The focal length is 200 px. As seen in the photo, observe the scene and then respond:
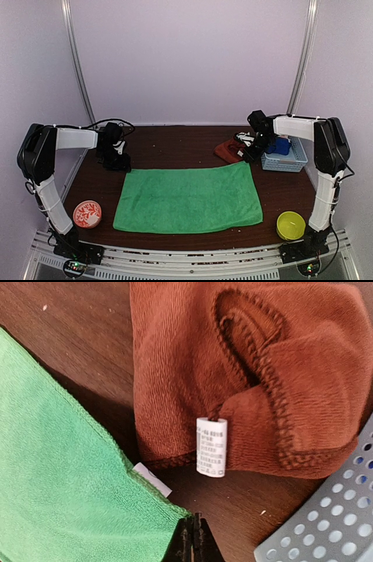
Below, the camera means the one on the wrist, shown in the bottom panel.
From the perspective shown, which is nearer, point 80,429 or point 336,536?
point 336,536

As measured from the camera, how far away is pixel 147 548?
0.451 ft

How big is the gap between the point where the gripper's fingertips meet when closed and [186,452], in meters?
0.04

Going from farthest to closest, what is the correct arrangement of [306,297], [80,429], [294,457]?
1. [80,429]
2. [306,297]
3. [294,457]

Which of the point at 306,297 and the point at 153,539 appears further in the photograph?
the point at 153,539

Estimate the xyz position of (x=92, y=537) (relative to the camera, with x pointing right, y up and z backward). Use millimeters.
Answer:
(-85, -103, -140)

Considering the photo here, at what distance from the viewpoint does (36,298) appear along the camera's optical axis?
0.12 meters

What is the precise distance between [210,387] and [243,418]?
4.9cm

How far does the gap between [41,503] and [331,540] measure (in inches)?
9.34

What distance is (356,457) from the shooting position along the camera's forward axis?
0.12 meters

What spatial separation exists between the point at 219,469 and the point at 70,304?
6.78 inches

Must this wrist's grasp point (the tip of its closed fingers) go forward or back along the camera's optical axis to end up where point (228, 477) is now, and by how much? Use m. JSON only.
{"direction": "forward", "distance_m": 0.050}

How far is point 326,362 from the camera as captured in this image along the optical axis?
74mm

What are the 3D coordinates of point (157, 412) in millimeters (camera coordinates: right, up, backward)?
(-18, 5, -111)

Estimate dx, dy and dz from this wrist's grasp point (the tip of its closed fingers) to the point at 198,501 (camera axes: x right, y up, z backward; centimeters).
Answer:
(0.5, -0.8, -5.2)

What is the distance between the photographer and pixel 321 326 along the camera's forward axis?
0.09m

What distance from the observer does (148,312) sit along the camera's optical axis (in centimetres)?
11.5

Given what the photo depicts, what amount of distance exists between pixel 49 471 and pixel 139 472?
9.2 centimetres

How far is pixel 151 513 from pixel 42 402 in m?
0.13

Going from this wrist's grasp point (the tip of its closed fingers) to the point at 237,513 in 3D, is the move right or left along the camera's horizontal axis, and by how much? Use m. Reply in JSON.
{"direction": "right", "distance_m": 0.037}

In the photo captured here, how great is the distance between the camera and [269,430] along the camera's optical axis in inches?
2.98

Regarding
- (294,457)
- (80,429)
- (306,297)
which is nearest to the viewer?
(294,457)

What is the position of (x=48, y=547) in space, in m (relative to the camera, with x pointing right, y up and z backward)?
(-0.153, -0.137, -0.145)

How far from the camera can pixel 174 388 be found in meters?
0.11

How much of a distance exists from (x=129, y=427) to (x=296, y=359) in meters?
0.11

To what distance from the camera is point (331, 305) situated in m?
0.09

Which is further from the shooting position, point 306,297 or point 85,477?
point 85,477
